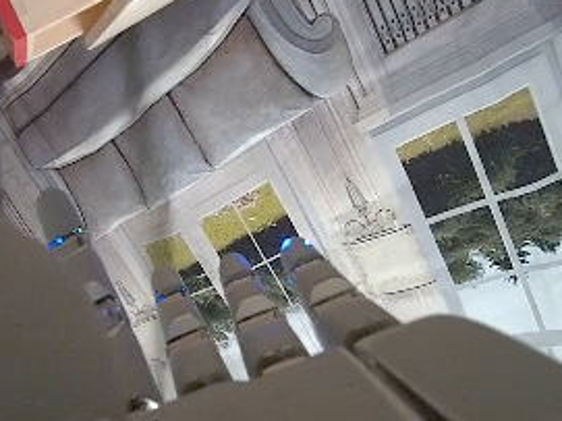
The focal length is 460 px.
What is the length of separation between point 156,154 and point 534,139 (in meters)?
0.542

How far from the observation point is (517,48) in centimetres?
71.0

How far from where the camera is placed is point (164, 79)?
2.495 feet

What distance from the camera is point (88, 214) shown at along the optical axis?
0.947m

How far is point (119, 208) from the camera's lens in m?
0.937

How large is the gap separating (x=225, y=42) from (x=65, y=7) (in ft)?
1.604

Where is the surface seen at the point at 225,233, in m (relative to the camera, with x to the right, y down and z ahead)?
(-0.107, 0.039, 0.867)

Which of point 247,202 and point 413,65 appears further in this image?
point 247,202

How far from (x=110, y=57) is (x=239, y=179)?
305 mm

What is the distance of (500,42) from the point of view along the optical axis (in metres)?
0.709

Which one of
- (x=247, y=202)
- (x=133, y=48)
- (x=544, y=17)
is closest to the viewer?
(x=544, y=17)

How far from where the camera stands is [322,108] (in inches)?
30.40

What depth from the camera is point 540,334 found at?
0.860m

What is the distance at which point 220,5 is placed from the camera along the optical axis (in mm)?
722

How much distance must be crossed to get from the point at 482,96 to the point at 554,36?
0.087 metres

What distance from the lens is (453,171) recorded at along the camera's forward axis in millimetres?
781

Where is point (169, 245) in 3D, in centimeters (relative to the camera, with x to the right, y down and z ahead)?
(-22.0, 6.2, 89.2)

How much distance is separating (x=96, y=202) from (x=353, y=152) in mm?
515

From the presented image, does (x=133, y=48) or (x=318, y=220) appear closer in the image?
(x=133, y=48)

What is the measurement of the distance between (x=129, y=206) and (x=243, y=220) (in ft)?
0.834

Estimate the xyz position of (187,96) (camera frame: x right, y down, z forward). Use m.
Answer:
(-0.157, -0.173, 0.771)

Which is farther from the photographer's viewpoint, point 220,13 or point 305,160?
point 305,160

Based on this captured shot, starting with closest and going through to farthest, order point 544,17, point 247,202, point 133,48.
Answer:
point 544,17 < point 133,48 < point 247,202
